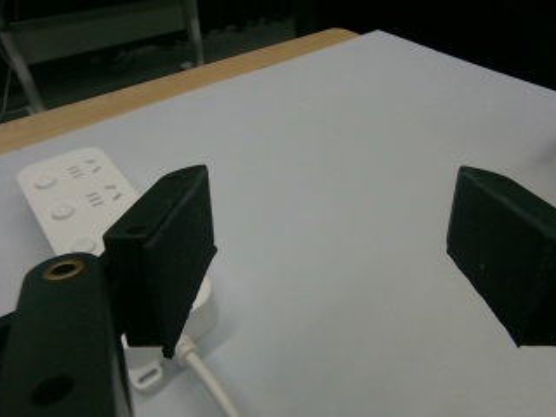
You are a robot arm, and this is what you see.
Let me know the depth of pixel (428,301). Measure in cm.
The camera is separated from pixel (428,301) by 26.5 cm.
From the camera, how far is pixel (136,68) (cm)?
Along the camera's viewing axis, pixel (136,68) is 221.6 cm out.
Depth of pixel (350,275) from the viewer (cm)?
The z-distance from the camera to pixel (350,275) is 28.4 cm.
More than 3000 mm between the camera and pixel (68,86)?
no
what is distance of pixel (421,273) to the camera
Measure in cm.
The camera sees pixel (421,273) at a depth of 28.4 cm.
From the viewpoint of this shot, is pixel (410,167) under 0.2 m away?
no
